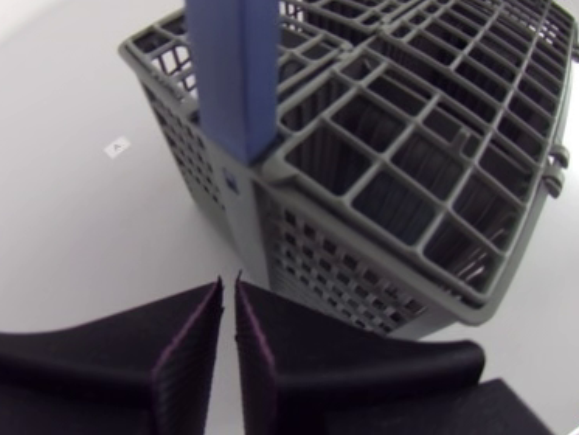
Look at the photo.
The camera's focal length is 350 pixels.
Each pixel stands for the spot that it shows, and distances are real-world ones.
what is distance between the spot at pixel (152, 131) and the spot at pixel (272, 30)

The direct distance between the spot at pixel (152, 131) and the spot at pixel (272, 30) works out to 8.1 inches.

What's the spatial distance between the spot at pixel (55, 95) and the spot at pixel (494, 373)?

The straight-line distance between the spot at pixel (55, 95) and the spot at pixel (494, 373) is 16.6 inches.

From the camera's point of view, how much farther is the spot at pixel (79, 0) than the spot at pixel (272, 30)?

Subtracting the depth of the spot at pixel (272, 30) from that of the spot at pixel (79, 0) gives 12.5 inches.

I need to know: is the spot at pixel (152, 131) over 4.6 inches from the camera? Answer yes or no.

Yes.

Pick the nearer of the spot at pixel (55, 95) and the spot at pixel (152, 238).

Checking the spot at pixel (55, 95) against the spot at pixel (152, 238), the one with less depth is the spot at pixel (152, 238).

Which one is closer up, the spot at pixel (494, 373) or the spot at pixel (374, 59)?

Looking at the spot at pixel (494, 373) and the spot at pixel (374, 59), what sits nearer the lens is the spot at pixel (374, 59).

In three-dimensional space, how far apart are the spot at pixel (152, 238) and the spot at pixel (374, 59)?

The distance from the spot at pixel (152, 238) to the spot at pixel (374, 59) is 6.4 inches.

